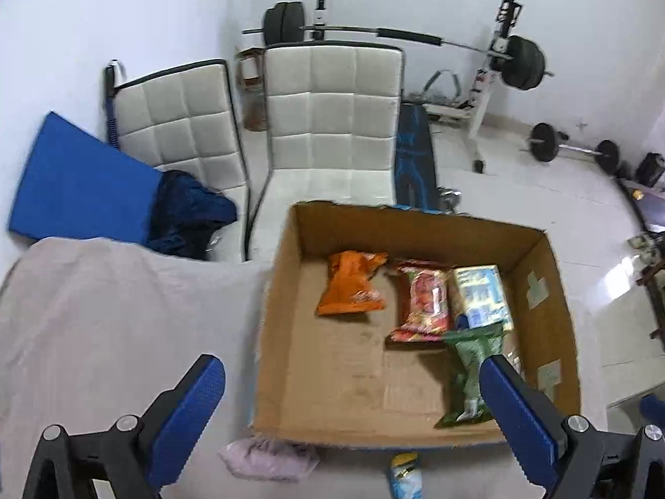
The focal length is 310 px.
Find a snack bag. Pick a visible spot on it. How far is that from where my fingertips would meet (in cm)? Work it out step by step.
Where the fingertips would meet: pixel (349, 346), depth ≈ 13.1 cm
Snack bag: pixel (349, 292), depth ≈ 36.3 cm
Forward = object depth − fingertip depth = 36.3 − 13.1 = 23.2 cm
Right of the fingertips ≈ -0.1 cm
Down from the fingertips ≈ -0.3 cm
Distance = √(forward² + right² + down²) = √(23.2² + (-0.1)² + (-0.3)²) = 23.2 cm
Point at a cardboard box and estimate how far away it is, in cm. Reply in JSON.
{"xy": [332, 384], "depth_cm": 34.1}
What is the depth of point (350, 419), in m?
0.321
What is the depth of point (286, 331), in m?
0.349
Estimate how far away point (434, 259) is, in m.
0.414
